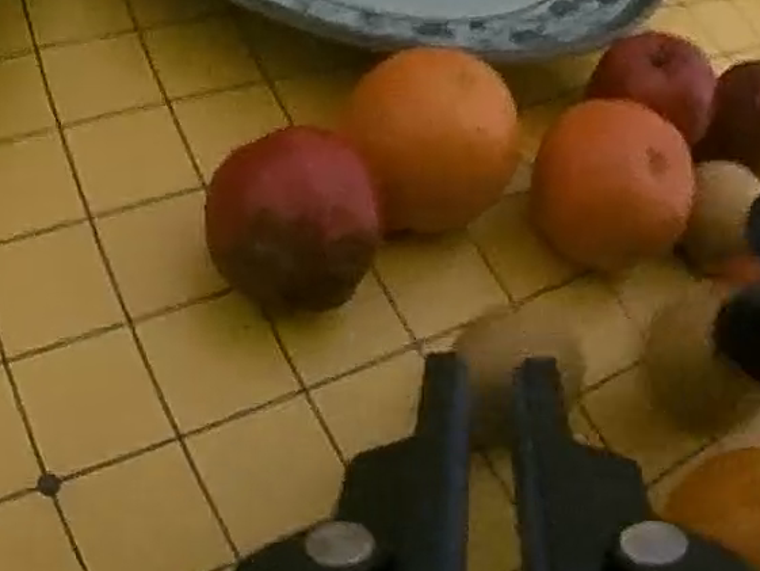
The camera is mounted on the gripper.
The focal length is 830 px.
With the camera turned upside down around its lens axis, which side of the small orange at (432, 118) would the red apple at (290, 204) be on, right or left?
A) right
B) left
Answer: A) right
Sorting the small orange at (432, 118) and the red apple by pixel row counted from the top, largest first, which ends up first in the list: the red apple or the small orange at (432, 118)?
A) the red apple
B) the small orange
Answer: A) the red apple
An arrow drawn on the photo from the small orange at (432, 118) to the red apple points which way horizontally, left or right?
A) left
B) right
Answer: A) left
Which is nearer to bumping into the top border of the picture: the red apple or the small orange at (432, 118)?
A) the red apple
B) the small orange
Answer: B) the small orange
